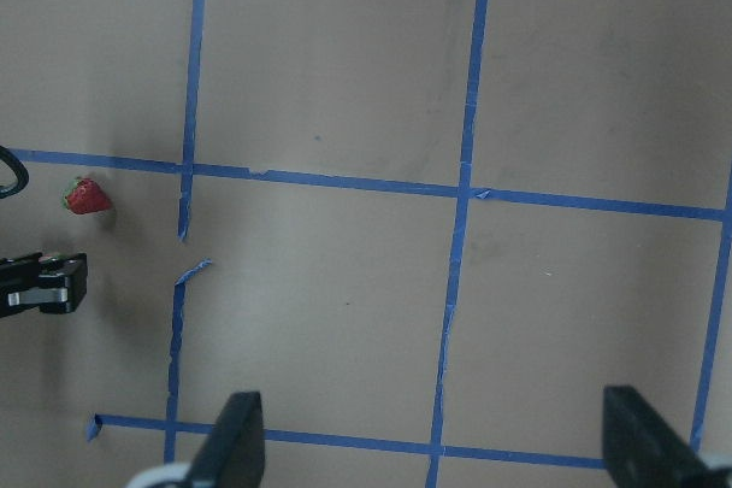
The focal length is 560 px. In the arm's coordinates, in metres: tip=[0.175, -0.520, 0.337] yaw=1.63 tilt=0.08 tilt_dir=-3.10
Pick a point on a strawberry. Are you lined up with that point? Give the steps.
Strawberry: at (84, 198)
Going straight down, the gripper lands at: (404, 257)
Offset right in the image ≈ -0.266 m
Offset up in the image ≈ 0.059 m
Image right, in the arm's axes = (cos(yaw), sin(yaw)) = (cos(1.63), sin(1.63)) = (-0.059, 0.998)
Image up, in the arm's axes = (-sin(yaw), cos(yaw)) = (-0.998, -0.059)
Move = offset right · image right + offset up · image up = -0.266 · (-0.059, 0.998) + 0.059 · (-0.998, -0.059) = (-0.043, -0.269) m
Goal = tip + move = (0.175, -0.520) + (-0.043, -0.269) = (0.132, -0.789) m
Length of the move = √((-0.043)² + (-0.269)²) = 0.272 m
Lined up (within 0.02 m)? 0.272 ≥ 0.02, so no
